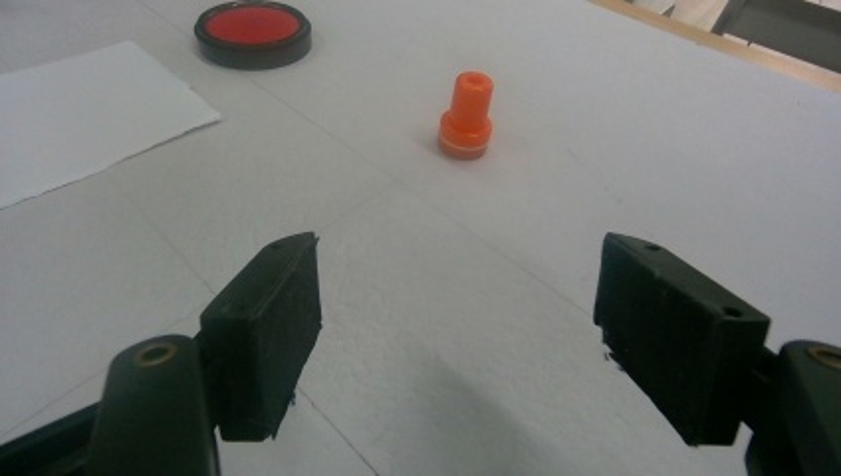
Of the orange cap and the red disc, the more distant from the viewpoint is the red disc.
Along its longest axis, the orange cap measures 4.0 centimetres.
A grasp on the orange cap requires a jaw opening of about 2.0 centimetres.
The segment joining the red disc near (246, 24) and the orange cap near (465, 121) has a length of 16.2 centimetres.
